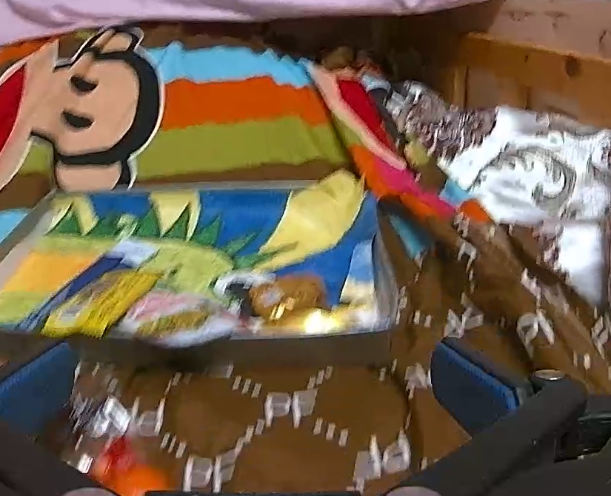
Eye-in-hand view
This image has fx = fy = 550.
Next: point (581, 98) or point (550, 349), which is closer to the camera? Reply in plain English.
Answer:
Comparing point (581, 98) with point (550, 349), the nearer to the camera is point (550, 349).
Length of the straight line joining point (581, 98) and point (575, 163)? Reply in plain English.
Answer:
Measured in 3D, the distance from point (581, 98) to point (575, 163) is 11.6 cm.
Please give distance of point (292, 12) from point (550, 349). Reply in plain English.
Answer:
Point (292, 12) and point (550, 349) are 66.5 cm apart.
I'm trying to tell which is farther from the camera, point (461, 128) or point (575, 163). Reply in plain English.
Answer:
Of point (461, 128) and point (575, 163), the more distant from the viewpoint is point (461, 128).
